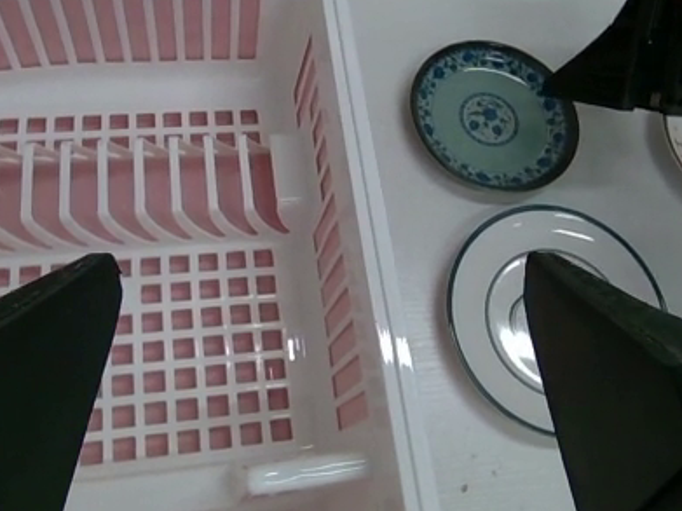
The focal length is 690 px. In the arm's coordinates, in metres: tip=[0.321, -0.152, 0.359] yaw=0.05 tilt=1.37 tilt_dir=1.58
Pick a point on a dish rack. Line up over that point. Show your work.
Dish rack: at (18, 100)
Spot straight below the gripper: (244, 452)
Offset right in the image: about -0.183 m
Offset up in the image: about 0.243 m
Image right, in the arm's axes = (cos(yaw), sin(yaw)) = (cos(0.05), sin(0.05)) = (0.999, 0.050)
Image up, in the arm's axes = (-sin(yaw), cos(yaw)) = (-0.050, 0.999)
Move = offset right * image right + offset up * image up = -0.183 * (0.999, 0.050) + 0.243 * (-0.050, 0.999) = (-0.195, 0.234) m
New position = tip + move = (0.321, -0.152) + (-0.195, 0.234) = (0.126, 0.082) m
Distance to move = sqrt((-0.195)^2 + 0.234^2) = 0.305 m
Lined up before the move (within 0.02 m)? 0.305 >= 0.02, so no
